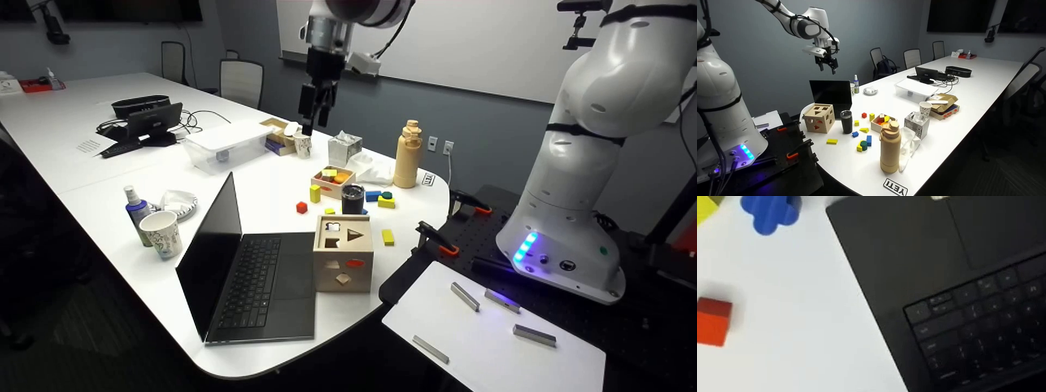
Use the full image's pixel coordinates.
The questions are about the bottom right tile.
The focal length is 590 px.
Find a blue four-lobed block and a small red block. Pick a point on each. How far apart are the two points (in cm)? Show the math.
Blue four-lobed block: at (771, 203), depth ~ 43.3 cm
Small red block: at (710, 321), depth ~ 49.6 cm
Difference across the image ~ 10.8 cm
Depth difference = 49.6 - 43.3 = 6.3 cm
Total distance = sqrt(difference across the image**2 + depth difference**2) = sqrt(10.8**2 + 6.3**2) = 12.5 cm
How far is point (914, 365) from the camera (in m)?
0.56
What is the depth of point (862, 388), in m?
0.57
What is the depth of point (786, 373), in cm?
55.8
